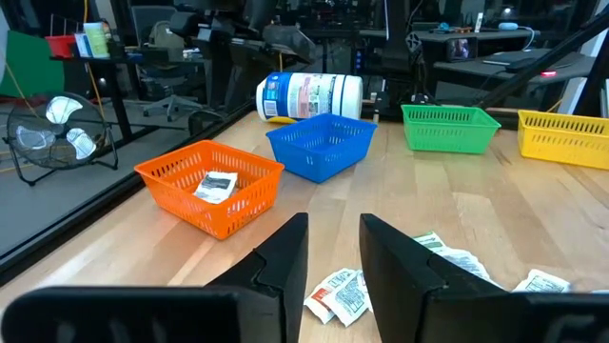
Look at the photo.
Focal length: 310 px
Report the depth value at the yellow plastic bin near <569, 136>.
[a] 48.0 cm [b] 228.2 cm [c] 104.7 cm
a

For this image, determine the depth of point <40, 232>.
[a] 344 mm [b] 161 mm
a

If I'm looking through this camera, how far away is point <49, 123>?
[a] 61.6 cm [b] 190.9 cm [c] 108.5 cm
b

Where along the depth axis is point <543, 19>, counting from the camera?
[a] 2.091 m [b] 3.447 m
a

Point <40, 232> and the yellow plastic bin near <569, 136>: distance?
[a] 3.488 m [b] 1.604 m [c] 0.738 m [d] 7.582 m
c

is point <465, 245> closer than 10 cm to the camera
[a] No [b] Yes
a

